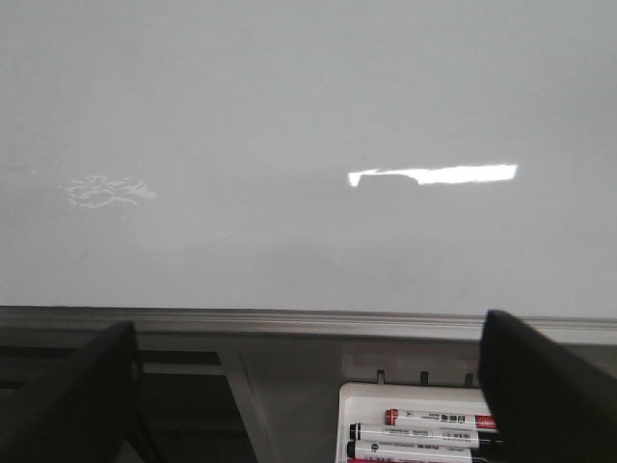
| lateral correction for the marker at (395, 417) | Right: 8 cm |
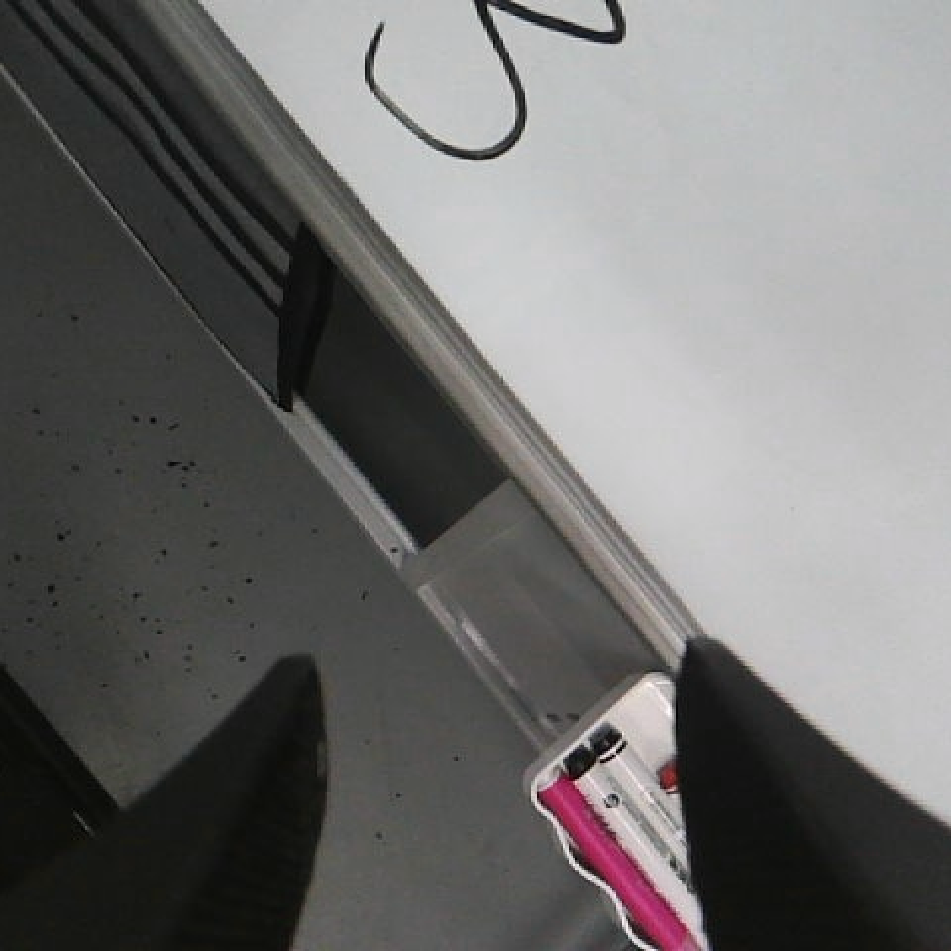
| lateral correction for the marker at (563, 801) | Right: 3 cm |
